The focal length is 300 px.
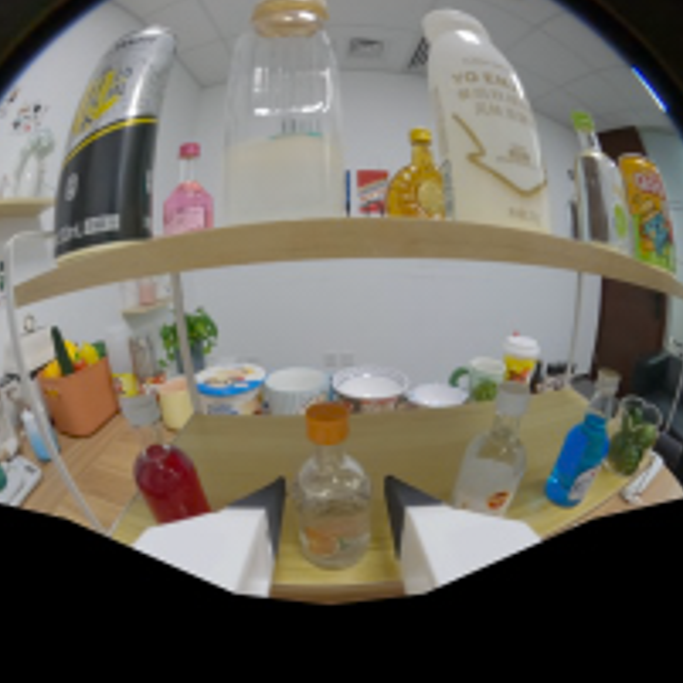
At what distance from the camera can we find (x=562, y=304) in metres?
2.040

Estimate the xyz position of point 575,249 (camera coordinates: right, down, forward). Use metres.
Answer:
(0.083, -0.032, 0.076)

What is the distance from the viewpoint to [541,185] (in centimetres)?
8.7

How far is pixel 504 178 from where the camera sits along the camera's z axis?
8.8cm

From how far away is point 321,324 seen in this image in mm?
1983

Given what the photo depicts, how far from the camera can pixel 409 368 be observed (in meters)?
2.105

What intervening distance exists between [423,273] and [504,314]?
0.752 m

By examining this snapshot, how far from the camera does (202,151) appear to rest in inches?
62.65

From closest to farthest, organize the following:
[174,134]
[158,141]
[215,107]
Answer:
[158,141], [174,134], [215,107]

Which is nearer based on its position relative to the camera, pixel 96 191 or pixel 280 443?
pixel 96 191

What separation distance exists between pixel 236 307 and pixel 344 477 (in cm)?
195.5

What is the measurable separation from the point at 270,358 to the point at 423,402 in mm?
1610

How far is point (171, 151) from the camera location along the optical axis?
1.290 meters

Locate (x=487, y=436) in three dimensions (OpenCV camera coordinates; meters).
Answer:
(0.078, 0.050, 0.138)

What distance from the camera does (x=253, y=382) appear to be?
52.3 centimetres

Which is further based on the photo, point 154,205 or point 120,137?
point 154,205

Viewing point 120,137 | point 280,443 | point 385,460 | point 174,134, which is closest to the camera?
point 120,137

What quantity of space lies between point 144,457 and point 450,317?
209.6cm

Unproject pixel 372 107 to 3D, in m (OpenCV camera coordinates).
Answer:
(0.234, -1.636, 1.578)

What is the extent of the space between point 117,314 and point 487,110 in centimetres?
139.9

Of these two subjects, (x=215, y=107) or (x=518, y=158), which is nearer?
(x=518, y=158)

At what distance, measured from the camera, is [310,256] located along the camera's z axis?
7.7 cm

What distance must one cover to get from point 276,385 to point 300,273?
142.8 cm
